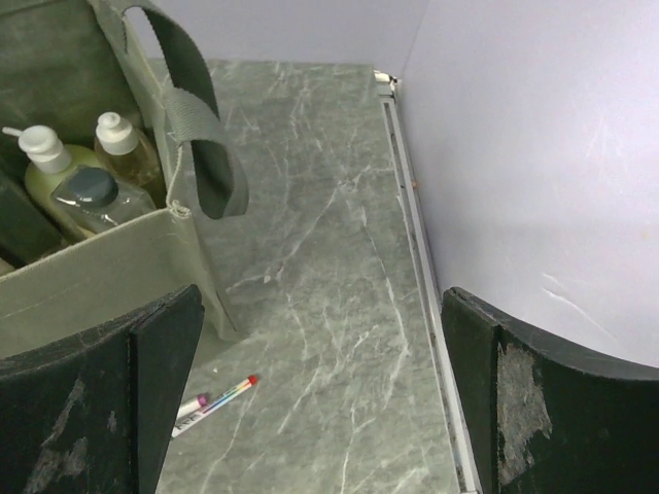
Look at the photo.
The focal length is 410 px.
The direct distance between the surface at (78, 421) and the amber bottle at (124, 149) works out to 0.344 m.
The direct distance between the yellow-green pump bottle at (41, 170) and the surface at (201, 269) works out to 0.243 m.
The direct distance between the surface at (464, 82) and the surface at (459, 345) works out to 0.442 m.
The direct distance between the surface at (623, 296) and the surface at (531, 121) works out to 0.174 m.
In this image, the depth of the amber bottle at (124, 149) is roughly 0.367 m.
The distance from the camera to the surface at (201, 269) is 0.262 m.
